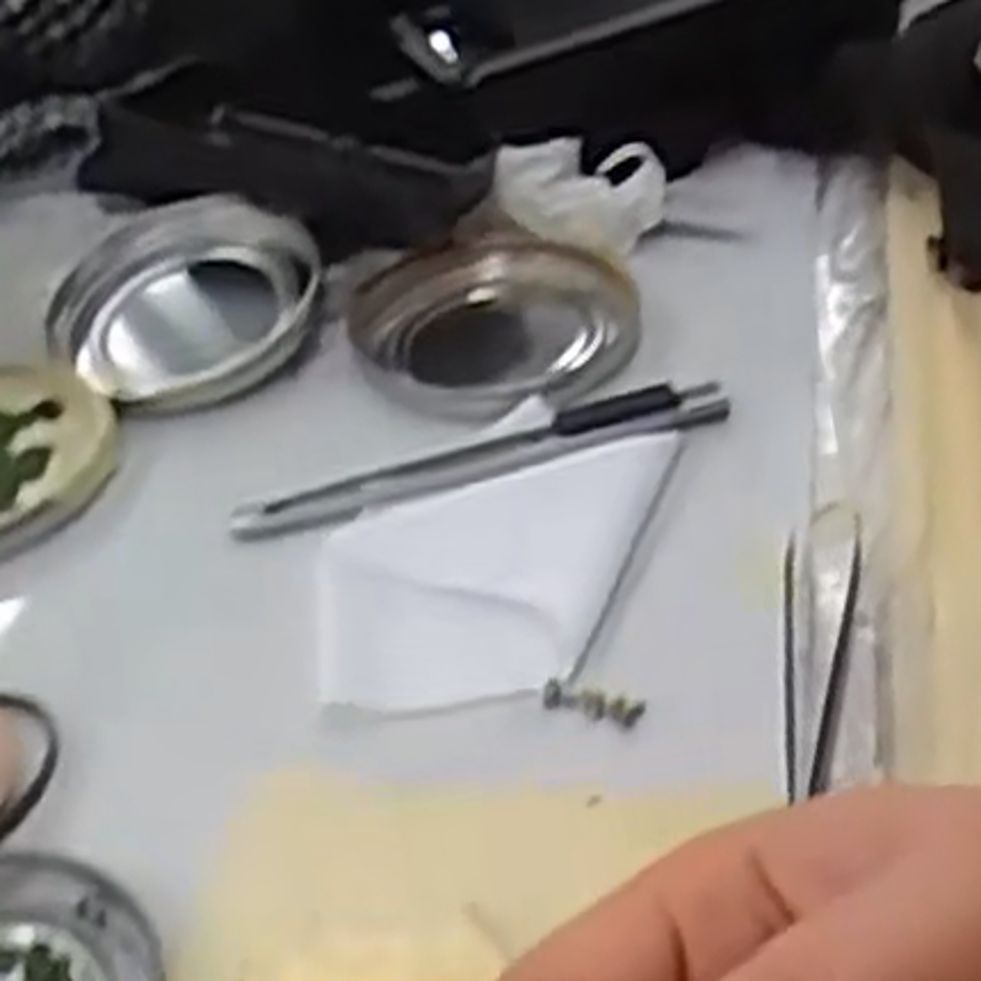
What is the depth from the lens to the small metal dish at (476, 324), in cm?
47.8
